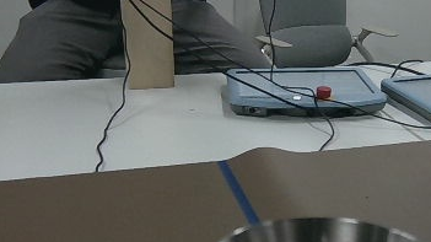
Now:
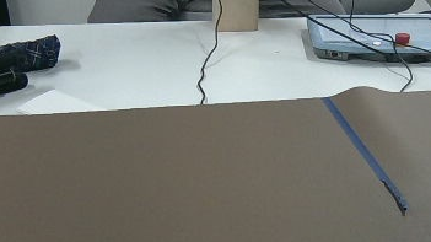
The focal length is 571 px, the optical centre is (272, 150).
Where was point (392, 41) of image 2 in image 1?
[313, 95]
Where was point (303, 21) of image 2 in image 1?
[222, 76]
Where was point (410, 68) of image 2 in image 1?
[333, 123]
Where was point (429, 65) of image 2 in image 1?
[352, 119]
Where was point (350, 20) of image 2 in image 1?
[270, 74]
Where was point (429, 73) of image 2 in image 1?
[352, 127]
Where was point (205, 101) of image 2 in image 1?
[101, 166]
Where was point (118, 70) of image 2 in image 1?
[8, 135]
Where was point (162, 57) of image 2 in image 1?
[63, 118]
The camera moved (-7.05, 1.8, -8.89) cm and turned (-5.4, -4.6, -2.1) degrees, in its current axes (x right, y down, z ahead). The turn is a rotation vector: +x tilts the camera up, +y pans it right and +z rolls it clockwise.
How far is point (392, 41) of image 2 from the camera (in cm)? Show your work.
In image 1: (313, 95)
Lens distortion: small
With the camera's turn undone = (313, 95) rotated by (5.4, 4.6, 2.1) degrees = (363, 42)
Parallax in x = 363 − 392 = -29 px
Pixels from centre = 363 − 272 = 91 px
Depth = (focal length × move right − pixels from centre × move ahead) ÷ parallax = (571 × (-7.05) − 91 × (-8.89)) ÷ (-29) = (-4025.55 − (-808.99)) ÷ (-29) = -3216.56 ÷ (-29) = 110.9 cm
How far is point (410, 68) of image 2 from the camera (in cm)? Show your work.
In image 1: (333, 123)
Lens distortion: small
With the camera's turn undone = (333, 123) rotated by (5.4, 4.6, 2.1) degrees = (383, 71)
Parallax in x = 383 − 410 = -27 px
Pixels from centre = 383 − 272 = 111 px
Depth = (focal length × move right − pixels from centre × move ahead) ÷ parallax = (571 × (-7.05) − 111 × (-8.89)) ÷ (-27) = (-4025.55 − (-986.79)) ÷ (-27) = -3038.76 ÷ (-27) = 112.5 cm
